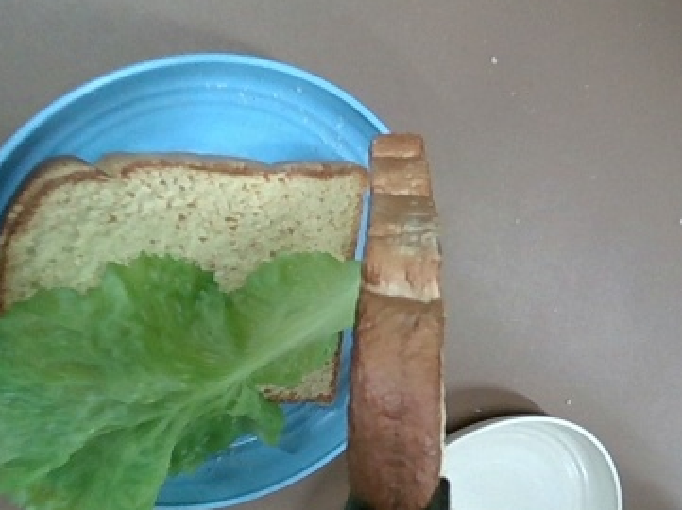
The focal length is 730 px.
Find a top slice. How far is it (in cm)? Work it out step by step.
Location: (397, 331)
Endpoints: (358, 326), (443, 332)
Size in the image = √((443 − 358)² + (332 − 326)²) = 85 px
Physical size ≈ 1.7 cm
Depth = focal length × physical size ÷ size in the image = 730 × 1.7 ÷ 85 = 14.6 cm
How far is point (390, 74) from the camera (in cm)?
34.6
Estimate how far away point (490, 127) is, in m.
0.380
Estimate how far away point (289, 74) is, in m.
0.298
